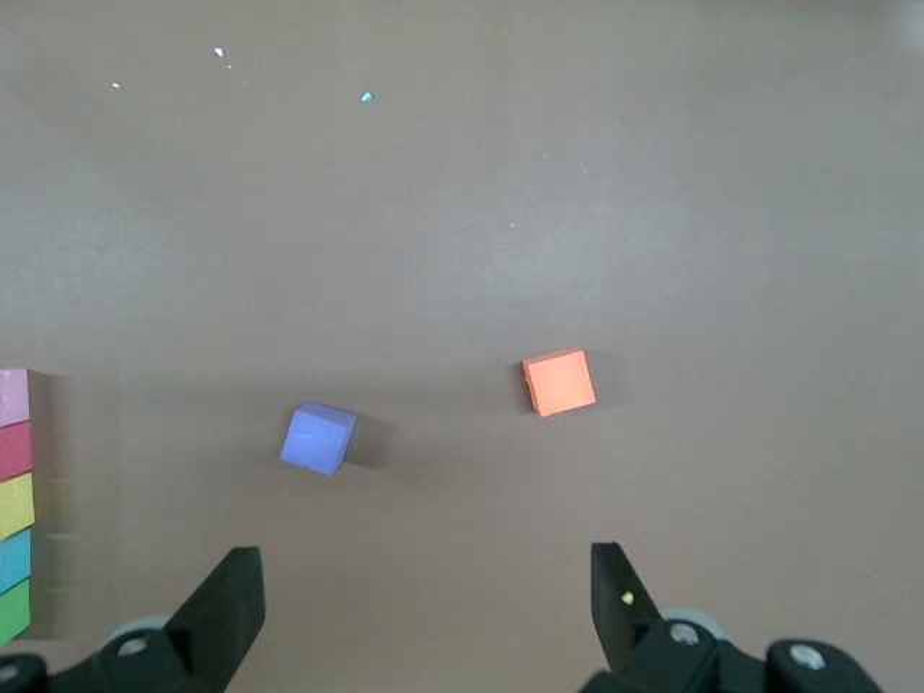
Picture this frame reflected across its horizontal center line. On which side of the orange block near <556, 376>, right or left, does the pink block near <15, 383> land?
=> left
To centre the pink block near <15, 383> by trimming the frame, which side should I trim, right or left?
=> right
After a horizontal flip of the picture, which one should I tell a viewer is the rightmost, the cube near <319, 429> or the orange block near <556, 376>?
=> the cube
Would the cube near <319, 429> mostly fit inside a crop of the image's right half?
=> no
